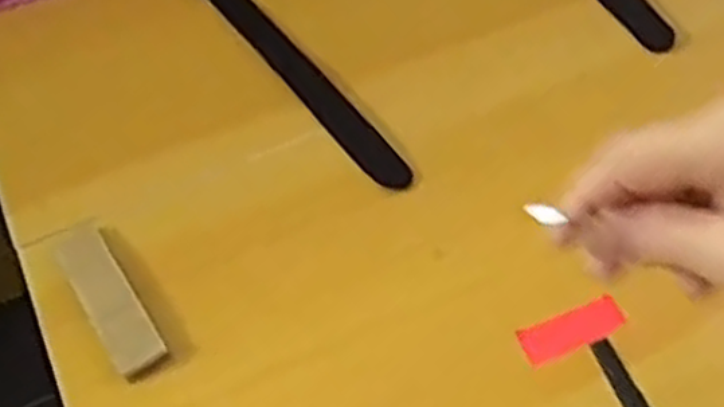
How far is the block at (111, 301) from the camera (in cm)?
44.3
